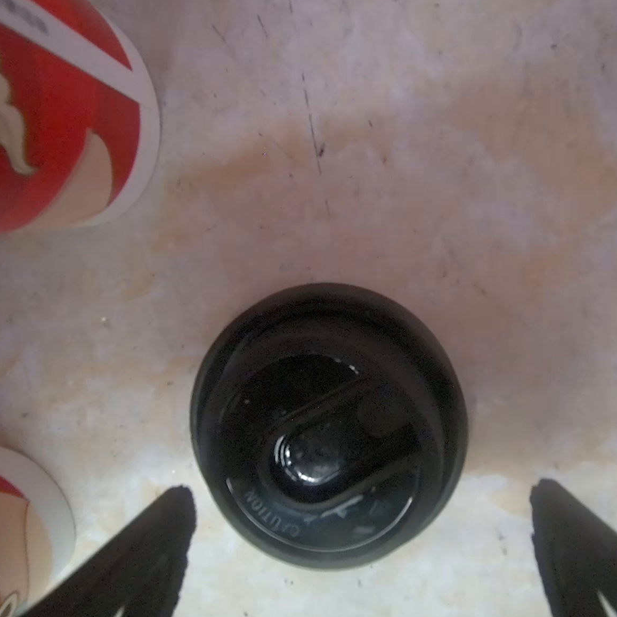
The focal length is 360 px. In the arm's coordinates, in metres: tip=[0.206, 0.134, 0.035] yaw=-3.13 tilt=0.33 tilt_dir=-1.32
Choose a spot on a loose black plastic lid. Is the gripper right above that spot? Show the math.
Loose black plastic lid: pixel (329, 426)
Going straight down, the gripper lands at: (364, 488)
Offset right in the picture ~ -0.011 m
Offset up in the picture ~ 0.017 m
Picture right, in the arm's axes = (cos(yaw), sin(yaw)) = (cos(-3.13), sin(-3.13)) = (-1.000, -0.012)
Picture up, in the arm's axes = (-sin(yaw), cos(yaw)) = (0.012, -1.000)
Move = offset right * picture right + offset up * picture up = -0.011 * (-1.000, -0.012) + 0.017 * (0.012, -1.000) = (0.011, -0.017) m
New position = tip + move = (0.206, 0.134) + (0.011, -0.017) = (0.217, 0.117) m
Length of the move = sqrt(0.011**2 + (-0.017)**2) = 0.02025 m
Lined up (within 0.02 m)? 0.02025 >= 0.02, so no
